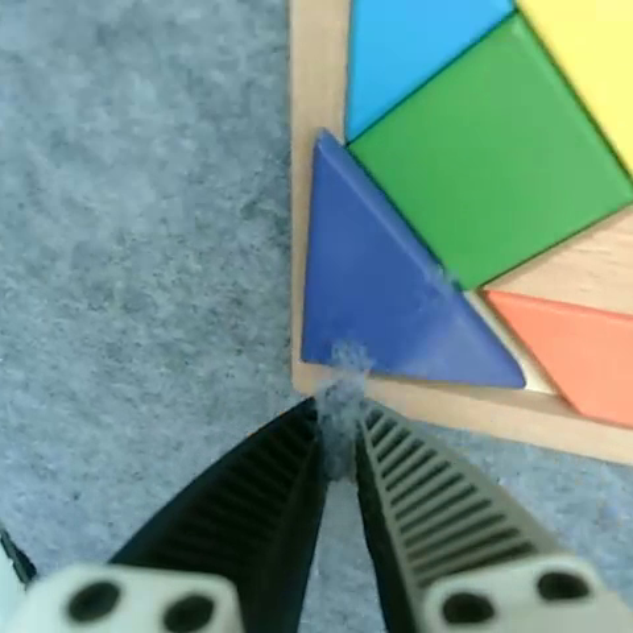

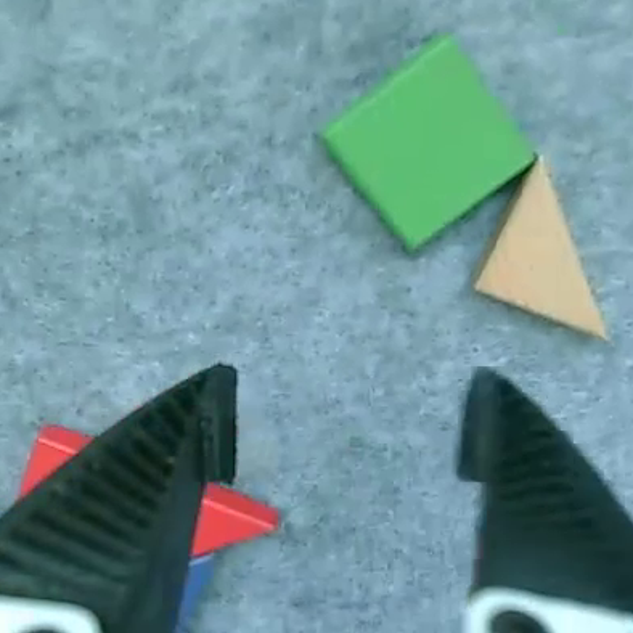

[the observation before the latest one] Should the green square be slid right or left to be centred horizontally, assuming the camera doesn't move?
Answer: left
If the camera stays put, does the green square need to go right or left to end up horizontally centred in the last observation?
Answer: left
